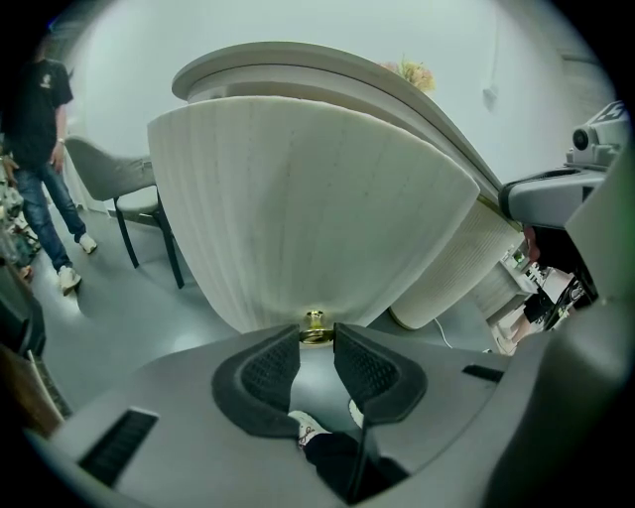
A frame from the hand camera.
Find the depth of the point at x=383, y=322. 0.657 m
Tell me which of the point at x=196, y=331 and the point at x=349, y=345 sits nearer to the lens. the point at x=349, y=345
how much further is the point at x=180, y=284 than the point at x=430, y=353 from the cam 0.589 m
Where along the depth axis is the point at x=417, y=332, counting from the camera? 0.655 m
